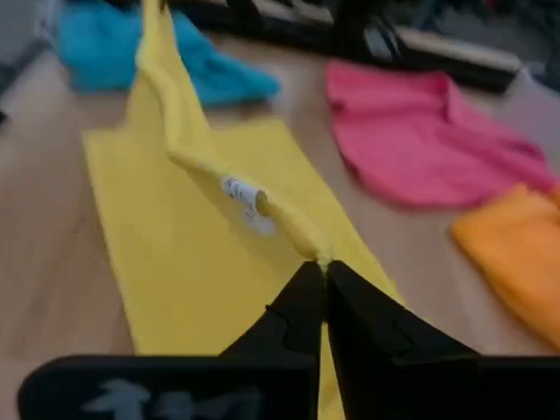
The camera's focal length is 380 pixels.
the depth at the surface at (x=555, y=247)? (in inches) ~12.8 in
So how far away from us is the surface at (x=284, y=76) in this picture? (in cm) ~48.5 cm
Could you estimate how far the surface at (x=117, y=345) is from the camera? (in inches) ~8.9 in
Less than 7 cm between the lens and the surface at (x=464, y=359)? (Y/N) Y
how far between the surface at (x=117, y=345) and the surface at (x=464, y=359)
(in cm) ~23.1 cm
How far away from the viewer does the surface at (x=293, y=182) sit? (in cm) ~35.3 cm
